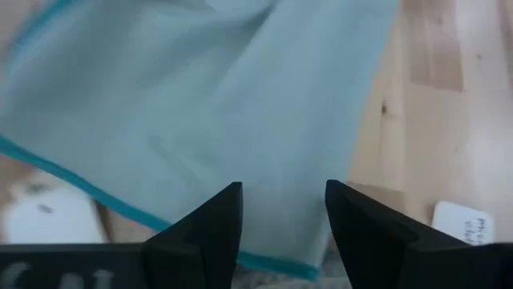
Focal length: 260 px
Want the towel near (175, 97) farther from the image centre? Push it from which side, left or right?

right

If the robot kept only the left half of the image, would the part of the towel near (175, 97) still be visible?

yes

